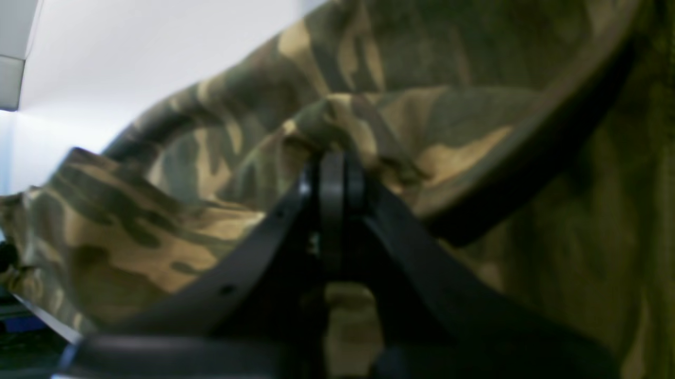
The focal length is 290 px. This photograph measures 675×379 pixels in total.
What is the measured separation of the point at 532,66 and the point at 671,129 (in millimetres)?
44

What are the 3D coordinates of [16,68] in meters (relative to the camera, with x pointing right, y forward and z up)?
(-0.613, 0.537, 0.233)

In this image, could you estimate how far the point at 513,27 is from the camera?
0.104 metres

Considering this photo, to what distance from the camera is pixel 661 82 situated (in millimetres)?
83

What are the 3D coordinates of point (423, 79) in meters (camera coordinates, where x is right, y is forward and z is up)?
(0.036, 0.122, 0.047)

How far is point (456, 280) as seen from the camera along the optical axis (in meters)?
0.060

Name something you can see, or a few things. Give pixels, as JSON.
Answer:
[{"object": "shirt", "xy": [368, 120]}]

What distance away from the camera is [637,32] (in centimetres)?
8.3

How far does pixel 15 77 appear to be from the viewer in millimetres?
537

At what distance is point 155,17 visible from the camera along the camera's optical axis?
25.2 cm

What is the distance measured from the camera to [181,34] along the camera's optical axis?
0.227 m

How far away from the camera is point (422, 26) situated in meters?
0.120

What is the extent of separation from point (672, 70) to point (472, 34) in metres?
0.059

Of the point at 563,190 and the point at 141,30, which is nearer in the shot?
the point at 563,190

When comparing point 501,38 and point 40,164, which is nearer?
point 501,38

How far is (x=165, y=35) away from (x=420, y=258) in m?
0.280

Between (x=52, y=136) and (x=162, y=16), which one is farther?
(x=52, y=136)
